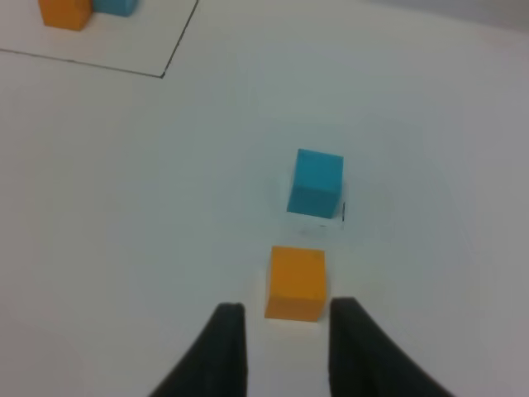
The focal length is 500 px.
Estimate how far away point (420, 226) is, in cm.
44.9
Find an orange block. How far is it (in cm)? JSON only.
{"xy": [297, 284], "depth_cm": 35.0}
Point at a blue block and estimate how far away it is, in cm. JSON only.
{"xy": [316, 184], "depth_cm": 41.1}
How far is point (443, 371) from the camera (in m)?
0.367
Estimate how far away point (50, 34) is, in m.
0.553
